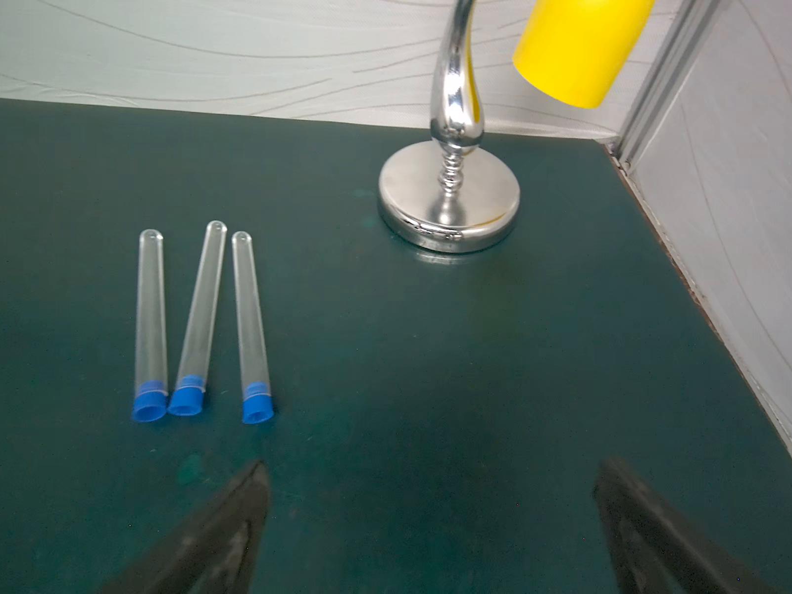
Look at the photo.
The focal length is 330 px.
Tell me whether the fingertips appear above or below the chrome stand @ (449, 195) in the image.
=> In the image, the fingertips are below the chrome stand @ (449, 195).
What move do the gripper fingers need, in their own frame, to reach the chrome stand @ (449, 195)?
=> Roughly 0.6 inches right, 0.7 inches up and 10.7 inches forward.
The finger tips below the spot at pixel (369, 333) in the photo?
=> Yes.
